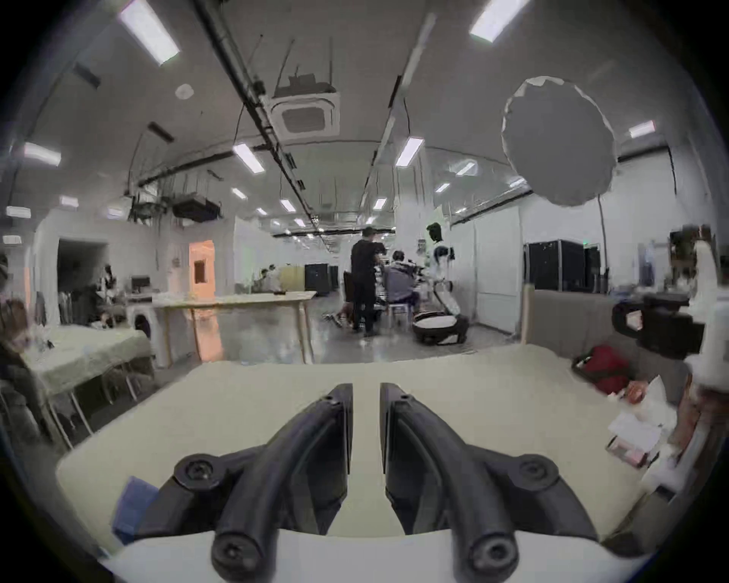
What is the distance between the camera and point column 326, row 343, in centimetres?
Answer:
Roughly 298.1 cm
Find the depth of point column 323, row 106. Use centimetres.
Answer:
Roughly 219.2 cm
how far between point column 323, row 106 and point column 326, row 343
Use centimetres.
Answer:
Roughly 336.0 cm
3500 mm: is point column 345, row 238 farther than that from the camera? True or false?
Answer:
True
